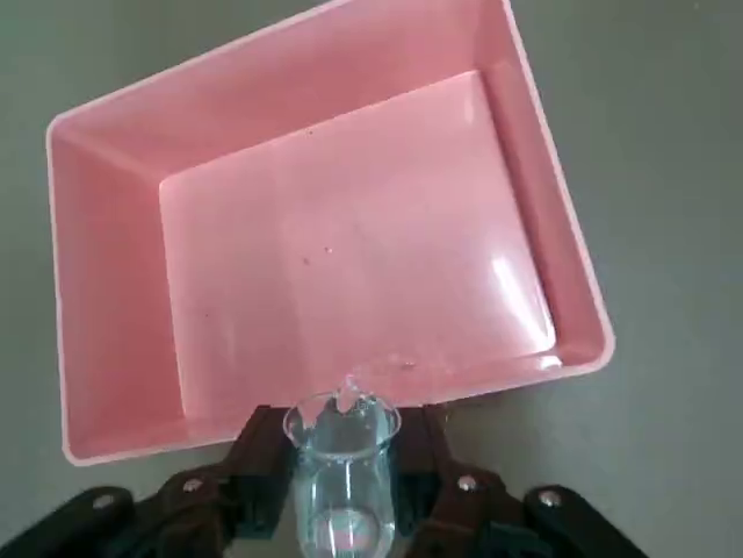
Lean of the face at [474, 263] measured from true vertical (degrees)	90 deg
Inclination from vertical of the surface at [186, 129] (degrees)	2 deg
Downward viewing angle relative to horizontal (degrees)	72 deg
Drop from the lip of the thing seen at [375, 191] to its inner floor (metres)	0.100 metres
